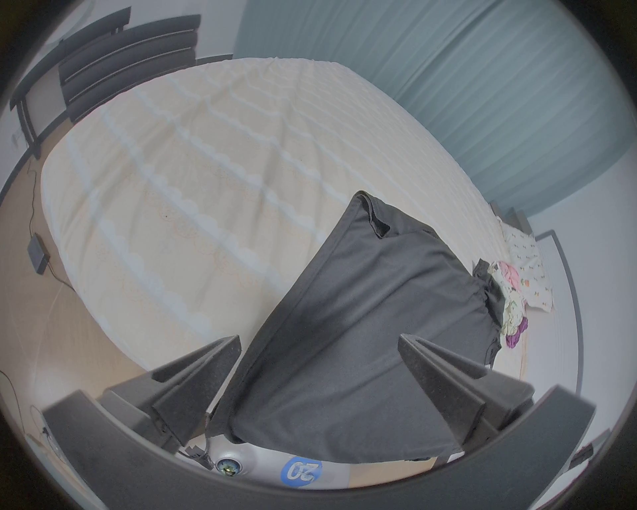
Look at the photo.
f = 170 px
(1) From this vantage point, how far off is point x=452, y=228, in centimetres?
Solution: 40.1
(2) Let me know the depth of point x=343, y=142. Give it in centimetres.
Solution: 31.2
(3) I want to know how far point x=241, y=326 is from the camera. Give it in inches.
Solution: 5.6
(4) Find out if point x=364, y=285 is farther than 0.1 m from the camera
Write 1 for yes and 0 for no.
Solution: 1
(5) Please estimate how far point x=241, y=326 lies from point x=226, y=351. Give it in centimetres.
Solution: 6.9
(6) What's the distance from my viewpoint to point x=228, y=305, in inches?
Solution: 5.6
